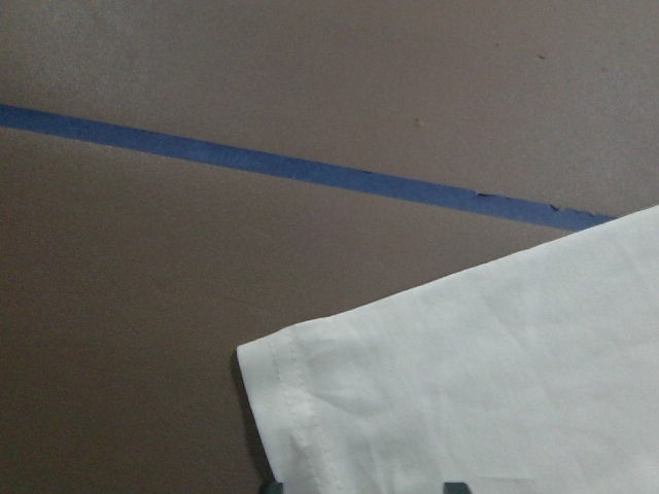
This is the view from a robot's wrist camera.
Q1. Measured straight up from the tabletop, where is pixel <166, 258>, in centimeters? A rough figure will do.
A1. 0 cm

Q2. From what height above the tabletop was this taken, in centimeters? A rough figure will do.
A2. 17 cm

